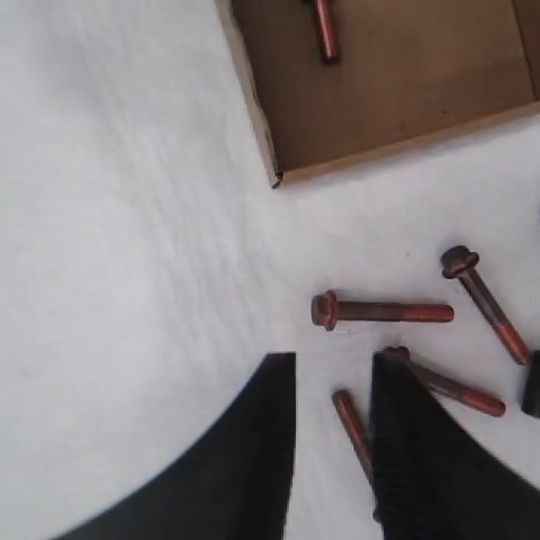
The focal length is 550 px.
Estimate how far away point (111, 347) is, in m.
0.261
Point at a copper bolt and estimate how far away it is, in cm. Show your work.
Pixel: (438, 383)
Opposite edges: (384, 350), (502, 416)
Span in pixels = √((502 - 384)² + (416 - 350)²) = 135 px
Physical span ≈ 7.0 cm
Depth = focal length × physical span / span in pixels = 550 × 7.0 / 135 = 28.5 cm
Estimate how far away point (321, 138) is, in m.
0.274
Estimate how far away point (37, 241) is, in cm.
25.5
